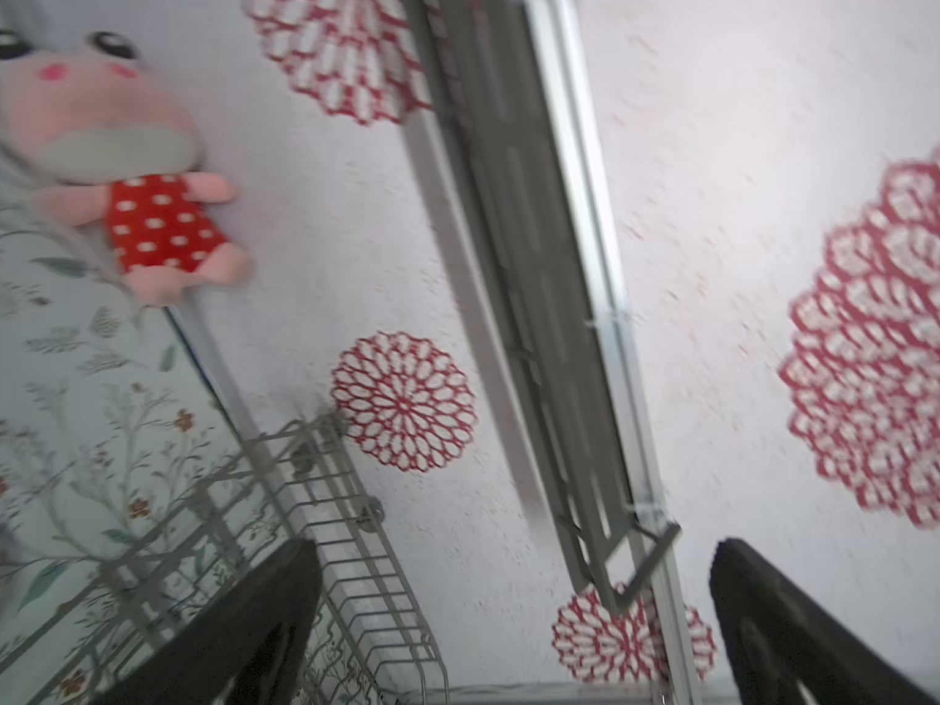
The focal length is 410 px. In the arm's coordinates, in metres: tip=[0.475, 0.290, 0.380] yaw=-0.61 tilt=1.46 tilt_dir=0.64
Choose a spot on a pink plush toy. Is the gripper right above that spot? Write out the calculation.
Pink plush toy: at (98, 127)
Going straight down, the gripper lands: left of the picture
Gap right in the picture ~ -0.084 m, ignoring height (the point only appears right of the landing spot because of the viewpoint)
Gap up in the picture ~ 0.291 m
Picture right, in the arm's axes = (cos(yaw), sin(yaw)) = (cos(-0.61), sin(-0.61)) = (0.820, -0.573)
Picture up, in the arm's axes = (-sin(yaw), cos(yaw)) = (0.573, 0.820)
Move = gap right * picture right + gap up * picture up = -0.084 * (0.820, -0.573) + 0.291 * (0.573, 0.820) = (0.098, 0.287) m
Goal = tip + move = (0.475, 0.290) + (0.098, 0.287) = (0.573, 0.577) m
Distance to move = sqrt(0.098**2 + 0.287**2) = 0.303 m
Lined up (within 0.02 m)? 0.303 >= 0.02, so no
